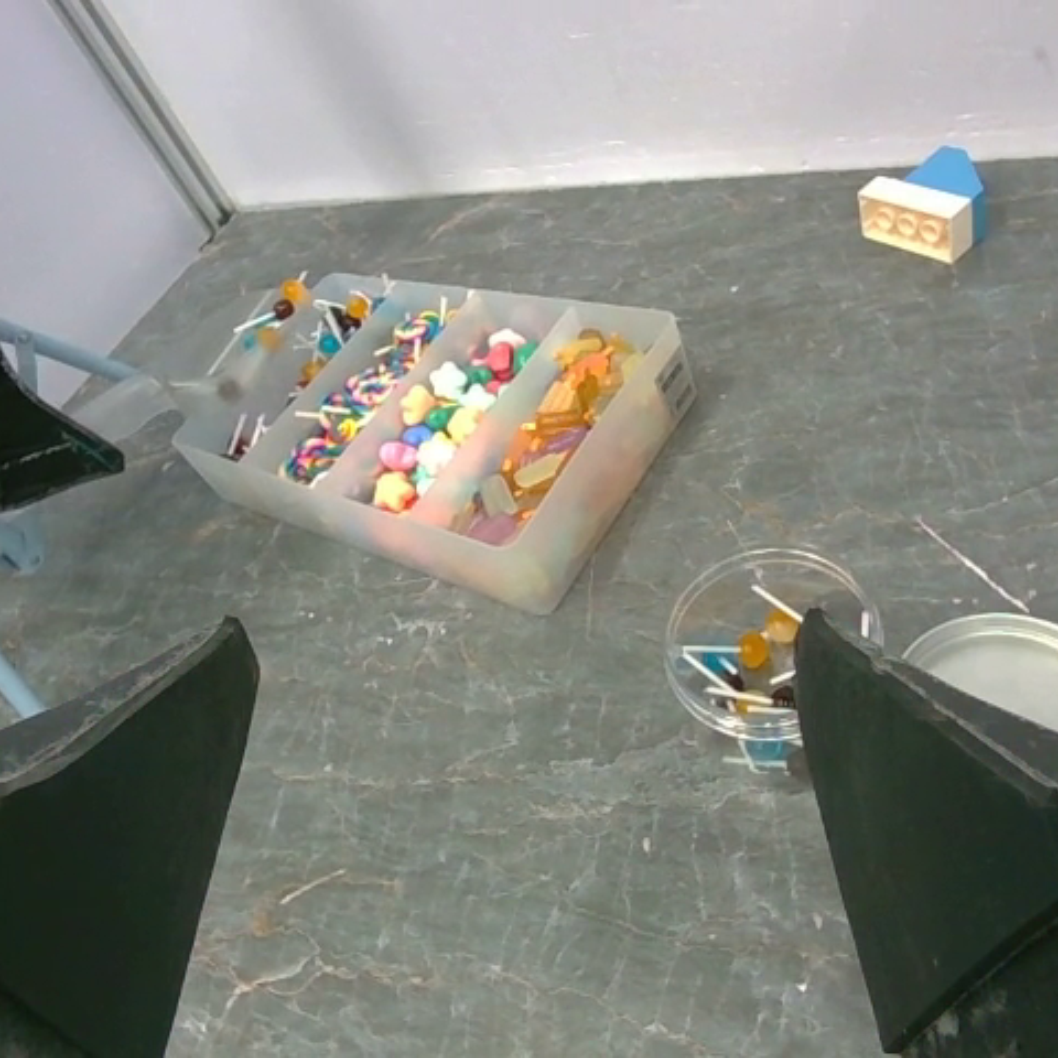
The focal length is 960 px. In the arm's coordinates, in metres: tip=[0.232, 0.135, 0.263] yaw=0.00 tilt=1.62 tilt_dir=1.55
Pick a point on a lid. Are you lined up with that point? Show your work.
Lid: pixel (1012, 660)
Spot straight below the gripper: (781, 1049)
Error right in the picture ≈ 0.117 m
Error up in the picture ≈ 0.131 m
Picture right, in the arm's axes = (cos(yaw), sin(yaw)) = (cos(0.00), sin(0.00)) = (1.000, 0.000)
Picture up, in the arm's axes = (-sin(yaw), cos(yaw)) = (0.000, 1.000)
Move = error right × picture right + error up × picture up = 0.117 × (1.000, 0.000) + 0.131 × (0.000, 1.000) = (0.117, 0.131) m
New position = tip + move = (0.232, 0.135) + (0.117, 0.131) = (0.349, 0.266) m
Distance to move = √(0.117² + 0.131²) = 0.176 m
Lined up (within 0.02 m)? 0.176 ≥ 0.02, so no
